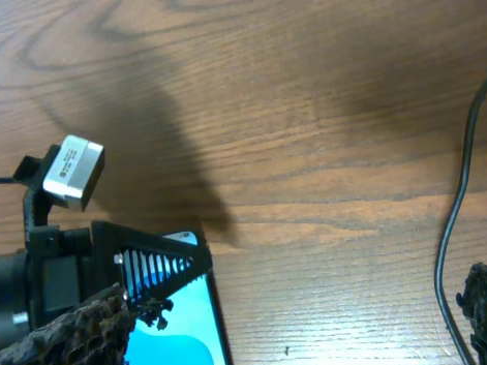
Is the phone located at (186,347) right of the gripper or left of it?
left
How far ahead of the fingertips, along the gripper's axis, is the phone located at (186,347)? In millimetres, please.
114
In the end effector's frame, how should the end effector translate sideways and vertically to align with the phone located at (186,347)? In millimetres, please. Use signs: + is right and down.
(-77, 156)
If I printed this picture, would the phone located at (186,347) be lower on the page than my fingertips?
yes
